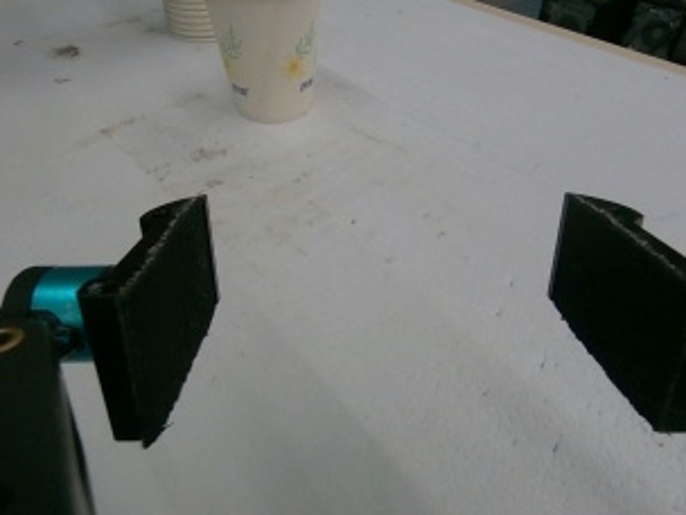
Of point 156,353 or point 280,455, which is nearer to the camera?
point 156,353

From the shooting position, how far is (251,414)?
0.177 metres

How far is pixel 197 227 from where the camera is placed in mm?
106

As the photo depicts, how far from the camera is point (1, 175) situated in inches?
10.99

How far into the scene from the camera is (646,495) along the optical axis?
0.157 meters

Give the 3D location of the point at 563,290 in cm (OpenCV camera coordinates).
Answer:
(4.7, 0.7, 10.5)

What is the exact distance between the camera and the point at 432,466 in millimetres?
164

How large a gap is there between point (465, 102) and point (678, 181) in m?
0.139

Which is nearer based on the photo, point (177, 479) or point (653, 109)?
point (177, 479)

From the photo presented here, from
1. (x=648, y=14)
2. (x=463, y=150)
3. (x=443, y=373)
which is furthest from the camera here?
(x=648, y=14)

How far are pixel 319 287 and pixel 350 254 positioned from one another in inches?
1.00

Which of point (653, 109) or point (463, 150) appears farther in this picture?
point (653, 109)

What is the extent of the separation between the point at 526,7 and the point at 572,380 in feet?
8.238

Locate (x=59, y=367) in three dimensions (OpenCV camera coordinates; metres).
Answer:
(-0.038, 0.015, 0.065)

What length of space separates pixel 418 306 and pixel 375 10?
364 mm

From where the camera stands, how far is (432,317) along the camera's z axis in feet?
0.682

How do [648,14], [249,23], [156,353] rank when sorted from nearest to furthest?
[156,353], [249,23], [648,14]

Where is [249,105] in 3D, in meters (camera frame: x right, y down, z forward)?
(-0.060, -0.097, 0.312)

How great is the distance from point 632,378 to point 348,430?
0.358 feet

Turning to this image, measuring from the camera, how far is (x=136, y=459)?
16.6 centimetres

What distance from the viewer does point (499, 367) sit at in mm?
191

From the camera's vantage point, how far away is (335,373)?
18.9 centimetres

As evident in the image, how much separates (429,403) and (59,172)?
24.1cm
